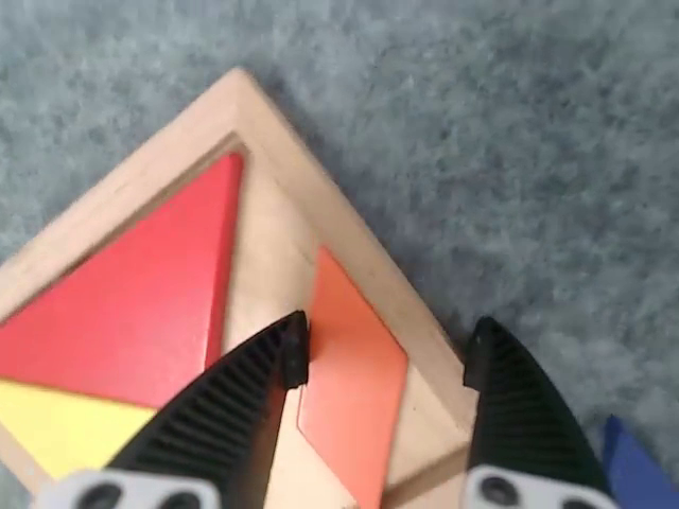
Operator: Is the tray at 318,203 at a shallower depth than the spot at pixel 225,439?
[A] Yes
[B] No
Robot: [B]
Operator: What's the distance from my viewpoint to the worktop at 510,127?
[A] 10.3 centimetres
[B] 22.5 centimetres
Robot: [A]
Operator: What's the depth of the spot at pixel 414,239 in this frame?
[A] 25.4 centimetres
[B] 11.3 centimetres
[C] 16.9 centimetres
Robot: [B]
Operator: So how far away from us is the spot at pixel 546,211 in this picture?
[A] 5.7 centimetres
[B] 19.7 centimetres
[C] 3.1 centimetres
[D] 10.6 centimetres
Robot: [D]
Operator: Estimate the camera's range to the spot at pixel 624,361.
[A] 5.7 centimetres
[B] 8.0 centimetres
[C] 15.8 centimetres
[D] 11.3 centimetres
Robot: [D]
